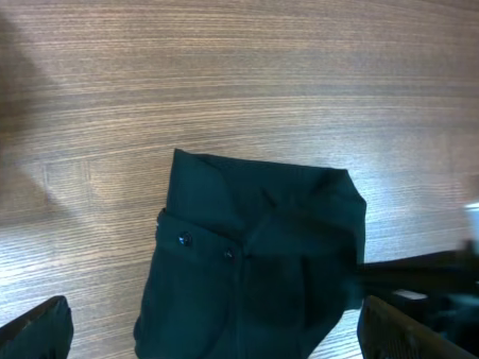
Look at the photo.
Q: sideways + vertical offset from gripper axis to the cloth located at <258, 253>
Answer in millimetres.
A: 34 millimetres right / 104 millimetres down.
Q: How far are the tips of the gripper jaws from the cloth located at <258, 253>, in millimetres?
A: 202 millimetres.
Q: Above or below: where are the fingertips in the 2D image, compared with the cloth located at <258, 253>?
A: Below.
